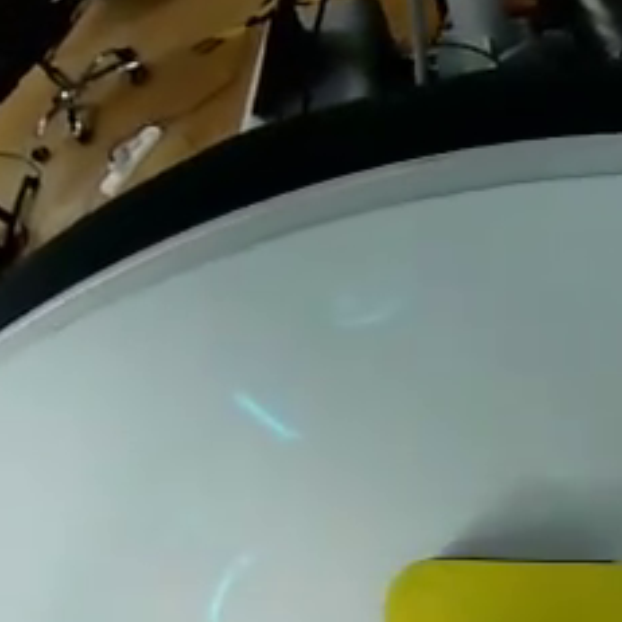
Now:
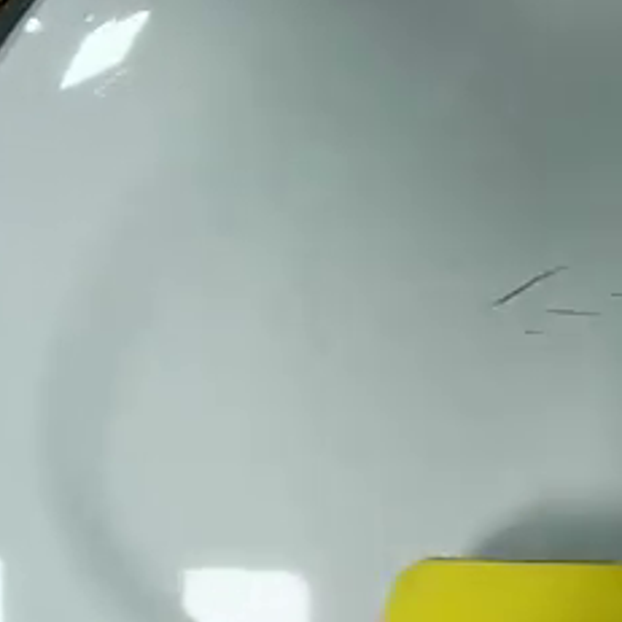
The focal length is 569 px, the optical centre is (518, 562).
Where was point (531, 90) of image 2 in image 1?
out of view
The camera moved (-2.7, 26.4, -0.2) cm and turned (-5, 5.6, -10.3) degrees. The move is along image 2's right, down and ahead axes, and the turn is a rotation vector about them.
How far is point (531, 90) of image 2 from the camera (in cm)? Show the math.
Same point in image 1: out of view, so can't triangulate
Depth ≈ 13.3 cm
